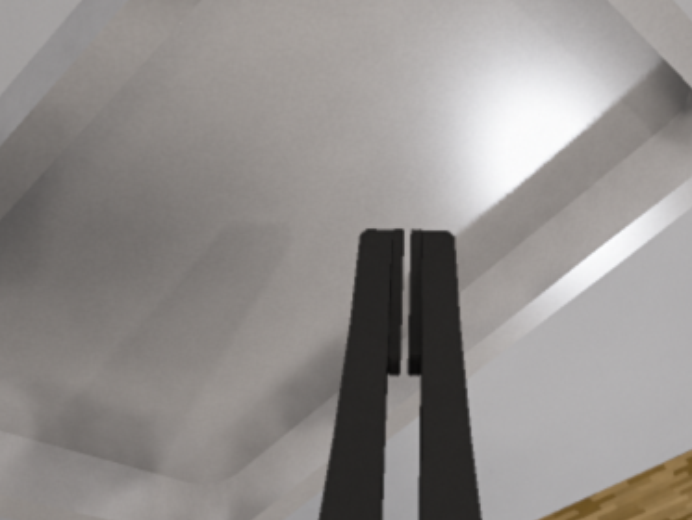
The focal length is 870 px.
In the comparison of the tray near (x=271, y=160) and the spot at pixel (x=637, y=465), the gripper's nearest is the tray near (x=271, y=160).
